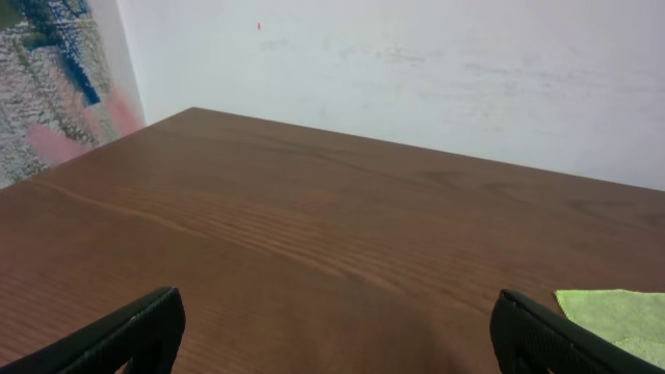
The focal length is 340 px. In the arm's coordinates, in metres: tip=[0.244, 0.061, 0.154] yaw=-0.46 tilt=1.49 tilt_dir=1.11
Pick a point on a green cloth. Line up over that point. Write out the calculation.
Green cloth: at (619, 313)
Spot straight below the gripper: below the image
Error right in the image ≈ 0.275 m
Error up in the image ≈ 0.142 m
Image right, in the arm's axes = (cos(yaw), sin(yaw)) = (cos(-0.46), sin(-0.46)) = (0.896, -0.444)
Image up, in the arm's axes = (-sin(yaw), cos(yaw)) = (0.444, 0.896)
Move = error right × image right + error up × image up = 0.275 × (0.896, -0.444) + 0.142 × (0.444, 0.896) = (0.309, 0.005) m
Goal = tip + move = (0.244, 0.061) + (0.309, 0.005) = (0.553, 0.066) m
Length of the move = √(0.309² + 0.005²) = 0.309 m
Lined up to begin with (within 0.02 m)? 0.309 ≥ 0.02, so no
